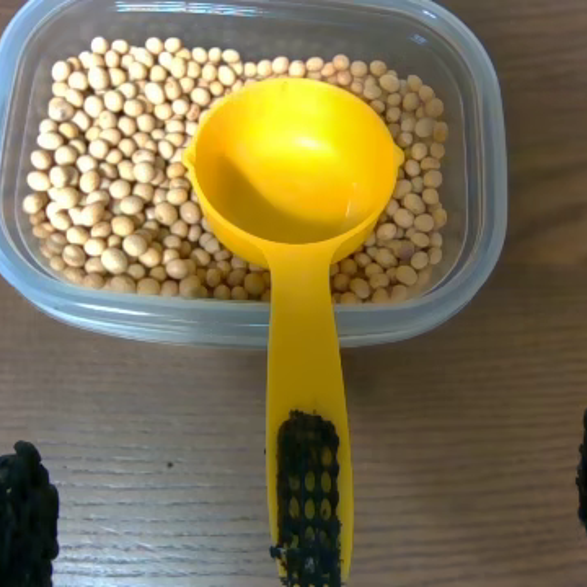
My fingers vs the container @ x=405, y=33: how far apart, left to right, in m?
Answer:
right: 0.037 meters
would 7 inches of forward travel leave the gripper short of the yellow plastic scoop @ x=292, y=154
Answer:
no
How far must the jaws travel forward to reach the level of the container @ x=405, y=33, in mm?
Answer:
around 133 millimeters
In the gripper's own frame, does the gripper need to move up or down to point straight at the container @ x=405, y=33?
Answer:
up
